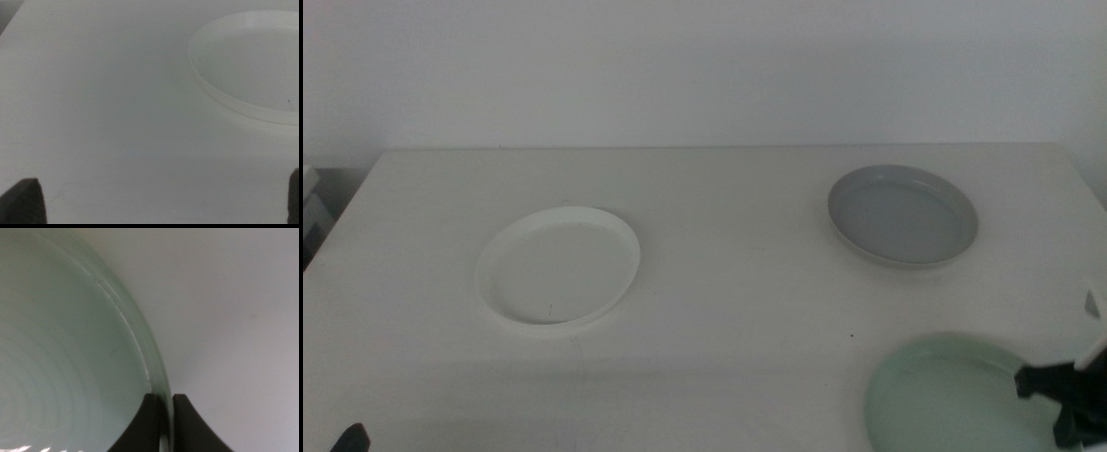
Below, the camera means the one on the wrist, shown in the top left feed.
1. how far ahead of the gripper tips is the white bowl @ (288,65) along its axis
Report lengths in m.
Estimated 0.28 m.
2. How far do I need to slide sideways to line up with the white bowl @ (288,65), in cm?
13 cm to the right or so.
